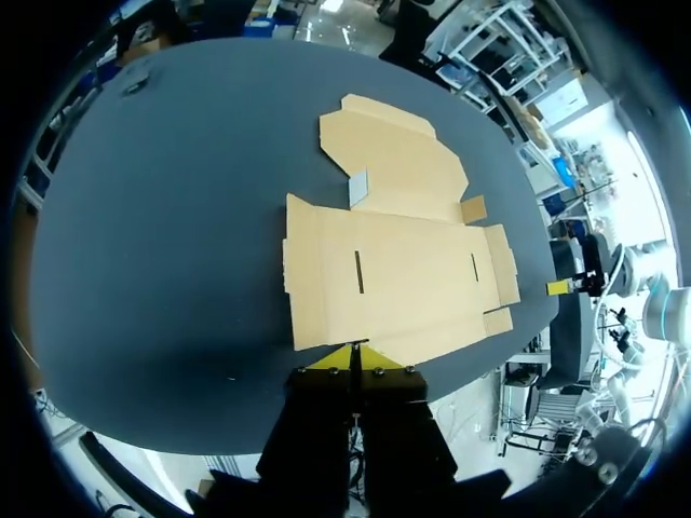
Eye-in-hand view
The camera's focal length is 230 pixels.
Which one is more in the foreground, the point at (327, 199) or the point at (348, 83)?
The point at (327, 199).

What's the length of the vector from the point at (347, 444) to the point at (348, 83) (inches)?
18.1 inches.

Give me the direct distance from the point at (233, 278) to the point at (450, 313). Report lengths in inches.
10.1 inches.

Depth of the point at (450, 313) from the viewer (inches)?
10.8 inches.

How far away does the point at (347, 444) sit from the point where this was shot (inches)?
2.0 inches.

